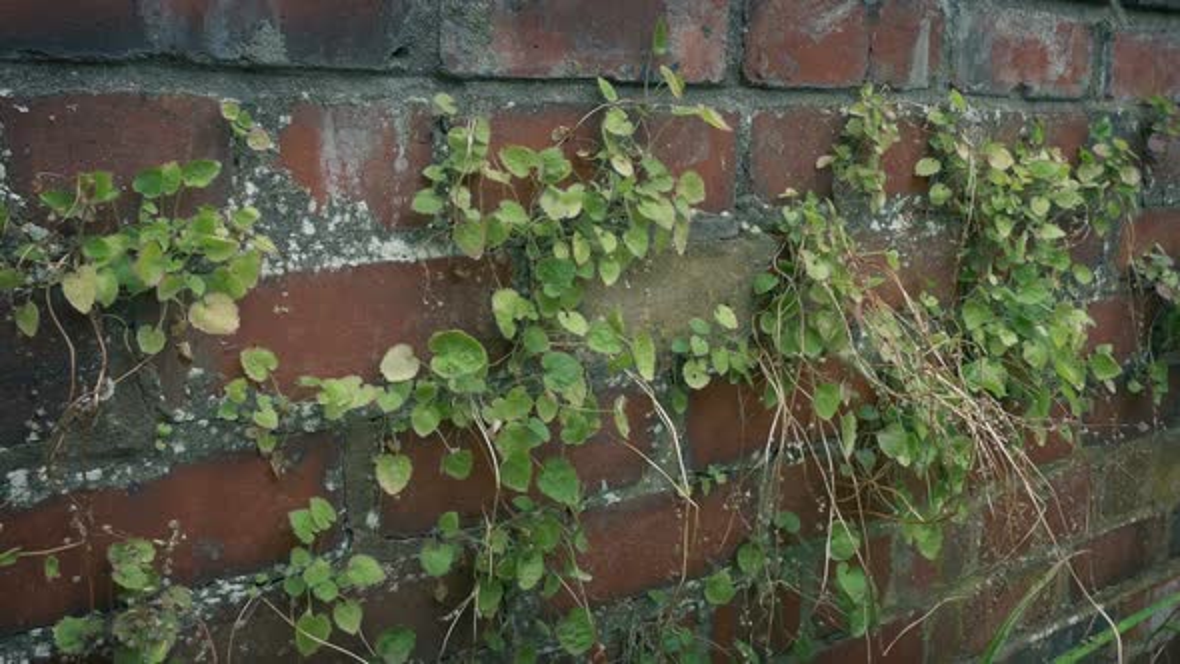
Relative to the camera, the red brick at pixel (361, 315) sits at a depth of 118.4cm.
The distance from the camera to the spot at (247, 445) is 116.1cm.
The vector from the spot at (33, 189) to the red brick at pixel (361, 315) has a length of 23.7cm.
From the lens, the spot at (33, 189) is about 105.8cm away.
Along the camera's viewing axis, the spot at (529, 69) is 121.8cm out.
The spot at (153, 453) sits 112.6cm from the camera.
